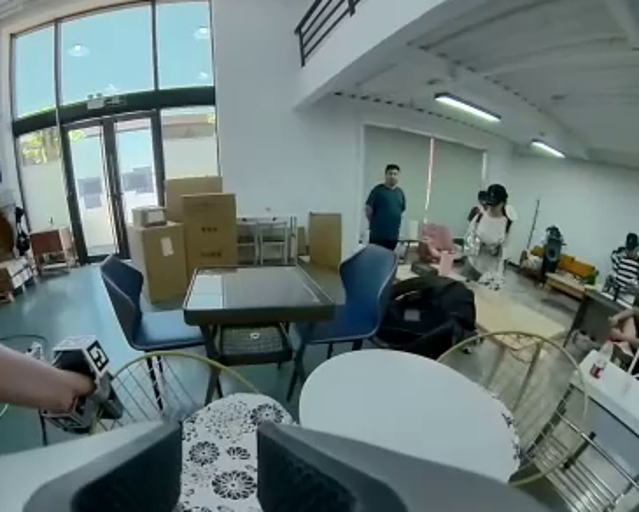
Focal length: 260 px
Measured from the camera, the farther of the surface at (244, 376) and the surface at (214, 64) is the surface at (214, 64).
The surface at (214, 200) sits two hundred sixty-six centimetres from the camera.
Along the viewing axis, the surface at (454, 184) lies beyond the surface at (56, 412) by five hundred seventy-two centimetres.
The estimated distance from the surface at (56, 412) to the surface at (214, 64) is four hundred eighty-five centimetres.
